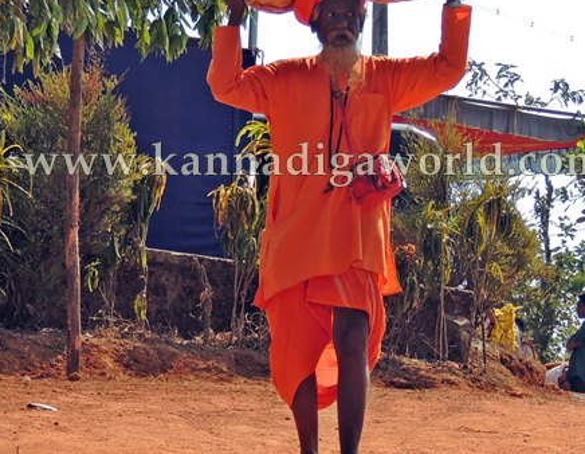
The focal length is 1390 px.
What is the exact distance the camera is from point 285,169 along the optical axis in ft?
18.2

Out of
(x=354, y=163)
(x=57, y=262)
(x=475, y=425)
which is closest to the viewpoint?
(x=354, y=163)

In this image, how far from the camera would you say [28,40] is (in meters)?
8.25

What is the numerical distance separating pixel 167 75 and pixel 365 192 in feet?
23.5

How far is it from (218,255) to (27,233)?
2349 millimetres

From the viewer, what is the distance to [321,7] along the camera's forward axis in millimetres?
5640

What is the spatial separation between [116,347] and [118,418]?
2.71 meters

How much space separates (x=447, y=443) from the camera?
23.5ft

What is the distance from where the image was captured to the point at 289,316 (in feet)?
18.0

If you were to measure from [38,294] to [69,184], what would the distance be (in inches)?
43.1

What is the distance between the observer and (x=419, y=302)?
11.6m

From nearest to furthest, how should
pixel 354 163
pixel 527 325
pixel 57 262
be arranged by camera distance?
pixel 354 163 → pixel 57 262 → pixel 527 325

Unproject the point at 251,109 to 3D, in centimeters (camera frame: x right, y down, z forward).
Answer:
(-17, -48, 572)

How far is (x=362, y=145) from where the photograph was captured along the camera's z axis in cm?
552

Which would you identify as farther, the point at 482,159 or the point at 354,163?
the point at 482,159

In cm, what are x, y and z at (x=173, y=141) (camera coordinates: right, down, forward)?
(-105, -75, 1233)

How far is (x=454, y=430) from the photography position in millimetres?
7858

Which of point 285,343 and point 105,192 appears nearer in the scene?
point 285,343

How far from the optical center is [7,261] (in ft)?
34.2

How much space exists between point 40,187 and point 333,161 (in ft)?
18.3

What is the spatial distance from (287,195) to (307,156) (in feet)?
0.58

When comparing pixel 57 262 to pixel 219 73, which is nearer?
pixel 219 73

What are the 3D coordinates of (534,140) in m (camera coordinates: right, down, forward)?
(2.66, -0.95, 15.26)
